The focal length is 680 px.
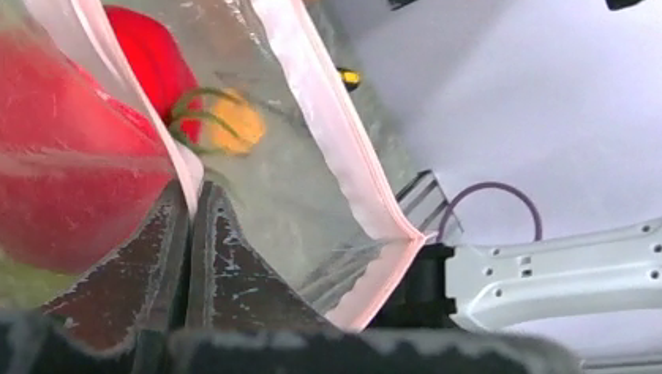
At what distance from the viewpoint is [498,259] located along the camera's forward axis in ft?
1.884

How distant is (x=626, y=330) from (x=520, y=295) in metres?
0.389

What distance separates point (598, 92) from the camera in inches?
30.38

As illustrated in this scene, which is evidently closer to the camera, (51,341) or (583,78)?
(51,341)

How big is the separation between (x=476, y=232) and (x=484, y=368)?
916mm

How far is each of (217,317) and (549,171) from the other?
80.7 centimetres

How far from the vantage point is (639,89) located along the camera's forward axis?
0.749 metres

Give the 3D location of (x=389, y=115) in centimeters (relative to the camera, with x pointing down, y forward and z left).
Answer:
(-9.4, 90.3, -7.3)

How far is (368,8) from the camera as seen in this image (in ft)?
2.832

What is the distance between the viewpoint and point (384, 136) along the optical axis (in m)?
0.878

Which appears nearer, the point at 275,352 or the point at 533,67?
the point at 275,352

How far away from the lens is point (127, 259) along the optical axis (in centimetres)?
9.5

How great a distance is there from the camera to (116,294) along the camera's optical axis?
0.272 ft

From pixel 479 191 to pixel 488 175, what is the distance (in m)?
0.030

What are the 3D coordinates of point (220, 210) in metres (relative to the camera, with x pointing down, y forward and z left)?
(0.004, 0.120, 0.020)

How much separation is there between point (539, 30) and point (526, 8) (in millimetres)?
28

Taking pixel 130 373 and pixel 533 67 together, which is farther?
pixel 533 67

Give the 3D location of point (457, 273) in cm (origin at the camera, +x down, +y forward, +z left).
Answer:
(6.9, 58.8, -10.0)

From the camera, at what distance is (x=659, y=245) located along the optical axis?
50.5 cm

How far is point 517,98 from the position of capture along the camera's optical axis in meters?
0.820

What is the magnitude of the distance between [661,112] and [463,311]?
341 millimetres
